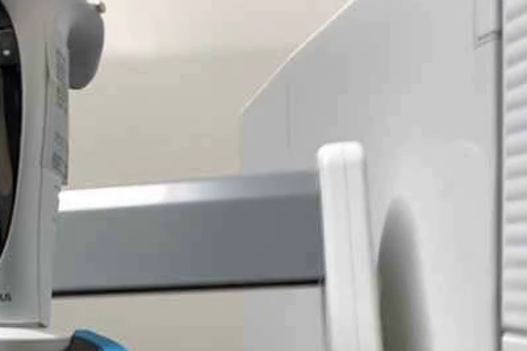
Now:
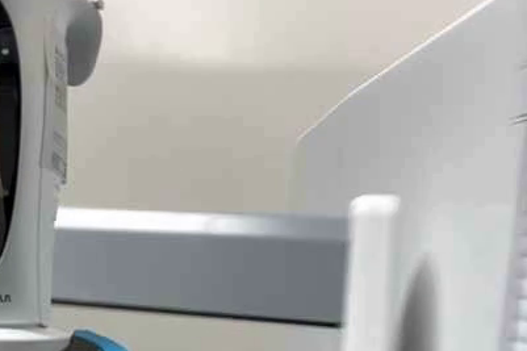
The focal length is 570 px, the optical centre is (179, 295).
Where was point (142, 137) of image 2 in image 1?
[78, 133]
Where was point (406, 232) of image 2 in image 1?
[371, 181]
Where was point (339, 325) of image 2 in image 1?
[320, 281]
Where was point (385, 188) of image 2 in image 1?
[345, 138]
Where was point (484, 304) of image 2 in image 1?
[467, 237]
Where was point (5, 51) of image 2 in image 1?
moved
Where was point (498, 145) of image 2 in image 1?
[462, 72]
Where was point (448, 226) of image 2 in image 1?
[417, 166]
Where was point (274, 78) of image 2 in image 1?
[205, 61]
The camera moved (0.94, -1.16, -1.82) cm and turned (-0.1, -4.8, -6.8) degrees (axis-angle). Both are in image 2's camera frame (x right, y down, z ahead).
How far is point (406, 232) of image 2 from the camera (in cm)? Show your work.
Match in image 1: (371, 181)
Lens distortion: small
Corrected for the turn = (371, 181) rotated by (0.1, 4.8, 6.8) degrees = (439, 203)
Shift in x = 439 - 406 = 33 px
Pixels from centre = 439 - 179 = 260 px
Depth = (focal length * move right - pixels from centre * move ahead) / shift = (570 * 0.94 - 260 * (-1.82)) / 33 = (535.8 - (-473.2)) / 33 = 1009 / 33 = 30.6 cm
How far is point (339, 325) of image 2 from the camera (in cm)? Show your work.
Match in image 1: (320, 281)
Lens distortion: small
Corrected for the turn = (320, 281) rotated by (0.1, 4.8, 6.8) degrees = (373, 300)
Shift in x = 373 - 339 = 34 px
Pixels from centre = 373 - 179 = 194 px
Depth = (focal length * move right - pixels from centre * move ahead) / shift = (570 * 0.94 - 194 * (-1.82)) / 34 = (535.8 - (-353.08)) / 34 = 888.88 / 34 = 26.1 cm
